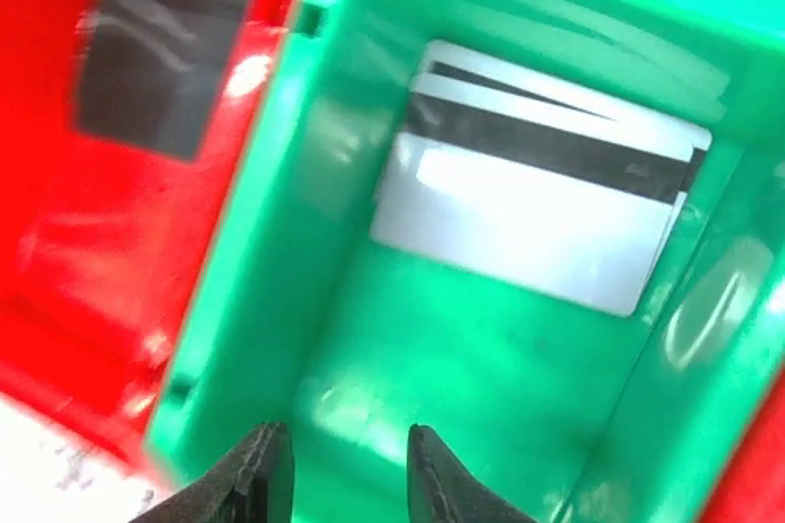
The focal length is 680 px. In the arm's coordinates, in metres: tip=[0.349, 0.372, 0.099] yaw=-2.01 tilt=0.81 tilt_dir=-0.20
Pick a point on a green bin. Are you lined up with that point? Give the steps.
Green bin: at (350, 341)
Going straight down, the gripper lands at: (417, 386)
Offset right in the image: about -0.024 m
Offset up in the image: about 0.015 m
Image right, in the arm's axes = (cos(yaw), sin(yaw)) = (cos(-2.01), sin(-2.01)) = (-0.425, -0.905)
Image up, in the arm's axes = (-sin(yaw), cos(yaw)) = (0.905, -0.425)
Move = offset right * image right + offset up * image up = -0.024 * (-0.425, -0.905) + 0.015 * (0.905, -0.425) = (0.024, 0.015) m
Goal = tip + move = (0.349, 0.372) + (0.024, 0.015) = (0.373, 0.387) m
Distance to move = sqrt(0.024^2 + 0.015^2) = 0.028 m
Lined up (within 0.02 m)? 0.028 >= 0.02, so no
